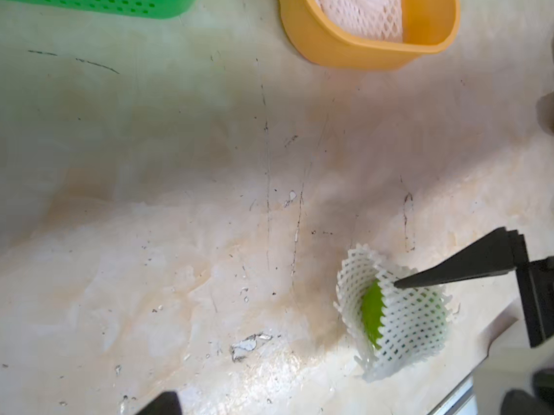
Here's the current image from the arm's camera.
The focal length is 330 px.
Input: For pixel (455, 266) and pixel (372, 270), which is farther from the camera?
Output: It would be pixel (372, 270).
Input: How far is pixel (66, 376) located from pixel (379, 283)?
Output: 206mm
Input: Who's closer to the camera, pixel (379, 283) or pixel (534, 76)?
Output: Should be pixel (379, 283).
